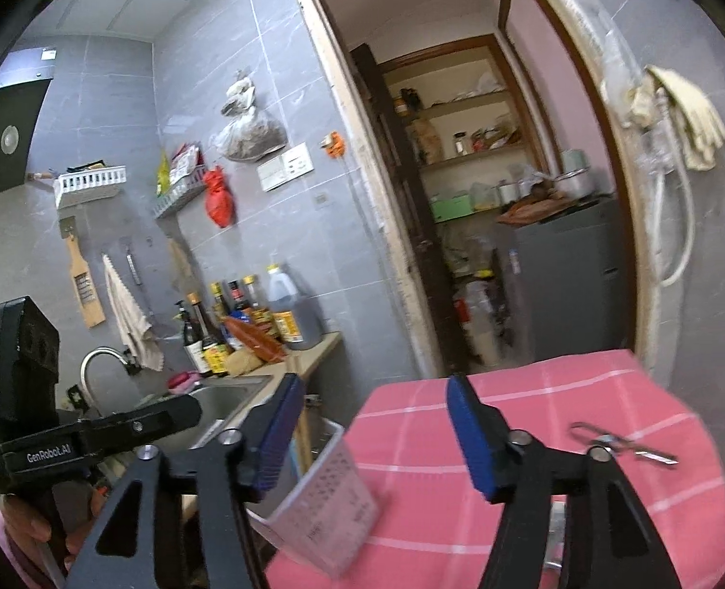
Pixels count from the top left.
Query: Camera-to-surface at column 199, row 271 range?
(A) 73.4 inches (B) 38.8 inches (C) 138.6 inches
Result: B
Query: Where along the depth axis is the surface at column 502, row 381, counting from the camera?
(A) 32.7 inches (B) 10.3 inches (C) 15.2 inches (D) 22.3 inches
Result: C
Query: Does the surface at column 562, row 136 lie beyond 21 inches of the camera?
(A) No (B) Yes
Result: B
Query: Which sits closer to the camera, the surface at column 327, row 143 or the surface at column 482, row 444, in this frame?
(A) the surface at column 482, row 444 (B) the surface at column 327, row 143
Result: A
Query: is the surface at column 145, row 397 more distant from the lens than the surface at column 428, row 226
(A) Yes (B) No
Result: B
Query: Estimate the true distance between the surface at column 199, row 271 and the surface at column 327, row 143.
(A) 93.2 inches (B) 26.3 inches (C) 49.6 inches (D) 175.4 inches
Result: B
Query: I'm wondering how far the surface at column 428, row 226 is from the surface at column 502, row 381.
(A) 71.0 inches (B) 48.9 inches
Result: B
